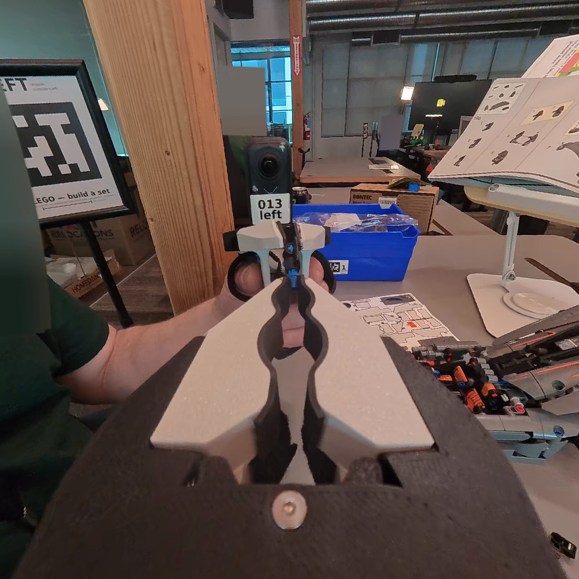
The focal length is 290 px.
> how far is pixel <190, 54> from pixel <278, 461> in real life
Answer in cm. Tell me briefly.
Roughly 72.7cm in a straight line.
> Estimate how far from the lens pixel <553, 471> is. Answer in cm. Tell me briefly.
Approximately 24.6cm.
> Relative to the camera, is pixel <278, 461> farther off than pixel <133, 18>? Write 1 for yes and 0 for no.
0
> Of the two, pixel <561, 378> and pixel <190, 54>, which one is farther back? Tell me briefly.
It would be pixel <190, 54>.
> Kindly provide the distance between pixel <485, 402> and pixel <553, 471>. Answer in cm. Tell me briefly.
approx 7.5cm
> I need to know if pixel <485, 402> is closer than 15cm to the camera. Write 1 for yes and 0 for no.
0
